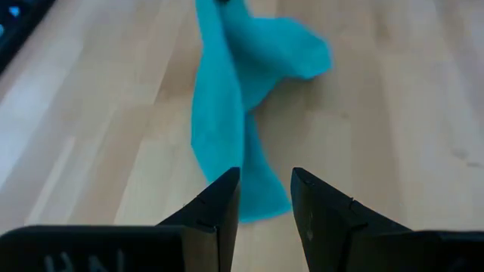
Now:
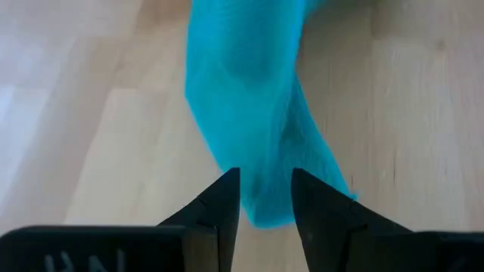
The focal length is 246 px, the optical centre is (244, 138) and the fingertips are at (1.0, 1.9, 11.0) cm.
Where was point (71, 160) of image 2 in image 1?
[116, 187]
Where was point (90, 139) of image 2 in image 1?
[128, 172]
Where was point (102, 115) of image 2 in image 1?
[136, 157]
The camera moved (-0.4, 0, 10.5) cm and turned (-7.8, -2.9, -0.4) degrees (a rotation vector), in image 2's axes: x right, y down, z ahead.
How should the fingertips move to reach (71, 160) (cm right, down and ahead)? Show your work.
Same point in image 1: (116, 187)
Lens distortion: small
Corrected for the turn = (116, 187) rotated by (7.8, 2.9, 0.4) degrees = (133, 151)
Parallax in x = 133 − 71 = 62 px
Pixels from centre = 133 − 244 = -111 px
Depth = (focal length × move right − pixels from centre × move ahead) ÷ parallax = (246 × (-0.4) − (-111) × 10.5) ÷ 62 = (-98.4 − (-1165.5)) ÷ 62 = 1067.1 ÷ 62 = 17.2 cm
Right of the camera = (x − centre x) × depth ÷ focal length = (71 − 244) × 17.2 ÷ 246 = -12.1 cm
Down from the camera = (y − centre y) × depth ÷ focal length = (160 − 138) × 17.2 ÷ 246 = 1.5 cm
From the fingertips = (right, down, depth) − fingertips = (-12.1, 1.5, 17.2) − (1.0, 1.9, 11.0) = (-13.1, -0.4, 6.2) cm
Would the fingertips close on that exact spot? no
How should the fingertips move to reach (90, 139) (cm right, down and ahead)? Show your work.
Same point in image 1: (128, 172)
Lens distortion: small
Corrected for the turn = (128, 172) rotated by (7.8, 2.9, 0.4) degrees = (144, 137)
Parallax in x = 144 − 90 = 54 px
Pixels from centre = 144 − 244 = -100 px
Depth = (focal length × move right − pixels from centre × move ahead) ÷ parallax = (246 × (-0.4) − (-100) × 10.5) ÷ 54 = (-98.4 − (-1050)) ÷ 54 = 951.6 ÷ 54 = 17.6 cm
Right of the camera = (x − centre x) × depth ÷ focal length = (90 − 244) × 17.6 ÷ 246 = -11.0 cm
Down from the camera = (y − centre y) × depth ÷ focal length = (139 − 138) × 17.6 ÷ 246 = 0.1 cm
From the fingertips = (right, down, depth) − fingertips = (-11.0, 0.1, 17.6) − (1.0, 1.9, 11.0) = (-12.0, -1.8, 6.6) cm
Would the fingertips close on that exact spot? no
